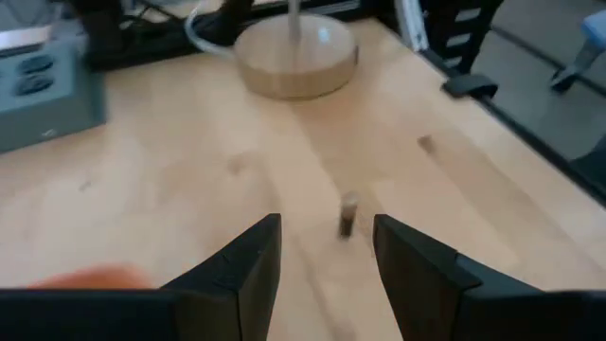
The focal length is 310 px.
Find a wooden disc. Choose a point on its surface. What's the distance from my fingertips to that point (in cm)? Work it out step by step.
Where the fingertips would meet: at (334, 228), depth ≈ 11.0 cm
Wooden disc: at (291, 69), depth ≈ 32.5 cm
Forward = object depth − fingertip depth = 32.5 − 11.0 = 21.5 cm
Right of the fingertips ≈ -2.5 cm
Down from the fingertips ≈ -13.0 cm
Straight-line distance = √(forward² + right² + down²) = √(21.5² + (-2.5)² + (-13.0)²) = 25.2 cm
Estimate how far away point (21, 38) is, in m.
0.388
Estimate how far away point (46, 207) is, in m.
0.250
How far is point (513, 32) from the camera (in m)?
1.771
